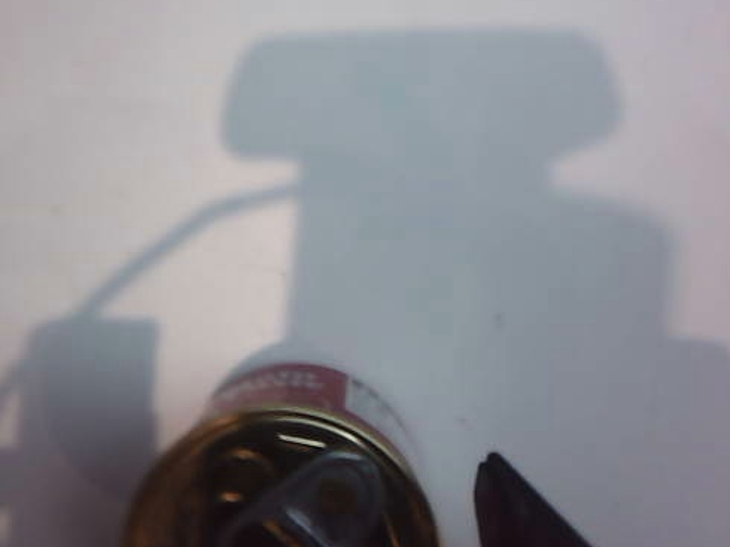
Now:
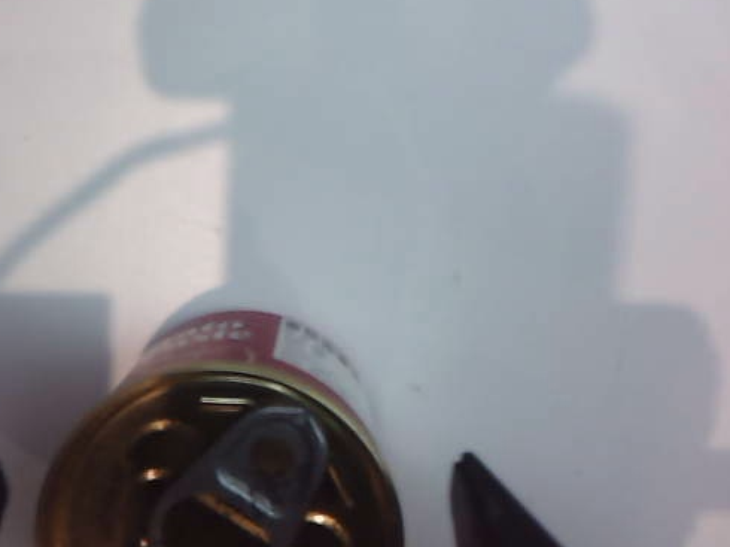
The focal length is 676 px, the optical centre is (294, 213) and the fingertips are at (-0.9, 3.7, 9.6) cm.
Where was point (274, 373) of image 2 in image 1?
[348, 423]
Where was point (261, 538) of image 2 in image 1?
out of view
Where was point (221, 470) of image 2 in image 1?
[288, 503]
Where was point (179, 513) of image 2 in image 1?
[245, 537]
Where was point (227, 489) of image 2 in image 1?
[293, 521]
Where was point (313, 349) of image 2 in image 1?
[377, 408]
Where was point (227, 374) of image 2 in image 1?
[306, 418]
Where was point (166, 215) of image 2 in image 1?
[241, 267]
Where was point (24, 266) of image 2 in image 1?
[115, 304]
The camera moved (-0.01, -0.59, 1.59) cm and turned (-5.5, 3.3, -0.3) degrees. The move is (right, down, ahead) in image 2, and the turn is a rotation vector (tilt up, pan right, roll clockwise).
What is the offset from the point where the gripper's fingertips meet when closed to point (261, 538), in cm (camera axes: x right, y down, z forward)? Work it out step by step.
Match in image 1: out of view, so can't triangulate
Depth: about 9.9 cm
Right of the camera = (x - centre x) * depth / focal length = (261 - 294) * 9.9 / 676 = -0.5 cm
Down from the camera = (y - centre y) * depth / focal length = (538 - 213) * 9.9 / 676 = 4.8 cm
Offset = (right, down, depth) - fingertips = (-0.5, 4.8, 9.9) - (-0.9, 3.7, 9.6) = (0.4, 1.1, 0.3) cm
Between the fingers? yes
